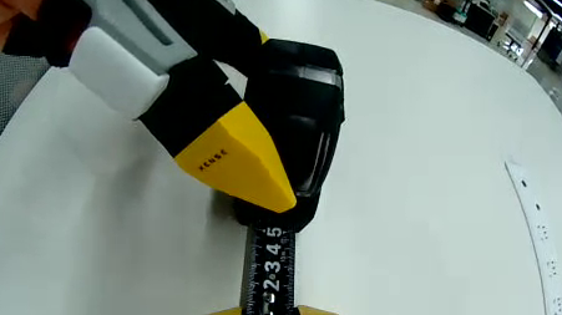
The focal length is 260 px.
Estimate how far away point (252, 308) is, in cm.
11.2
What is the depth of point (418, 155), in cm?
20.0
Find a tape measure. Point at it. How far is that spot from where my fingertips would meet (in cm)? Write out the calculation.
Where the fingertips would meet: at (282, 305), depth ≈ 12.5 cm
Tape measure: at (271, 244), depth ≈ 12.8 cm
Ahead = object depth - fingertip depth = 12.8 - 12.5 = 0.3 cm
Right of the fingertips ≈ -0.6 cm
Down from the fingertips ≈ -3.3 cm
Total distance = √(ahead² + right² + down²) = √(0.3² + (-0.6)² + (-3.3)²) = 3.4 cm
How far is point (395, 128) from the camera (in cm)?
21.4
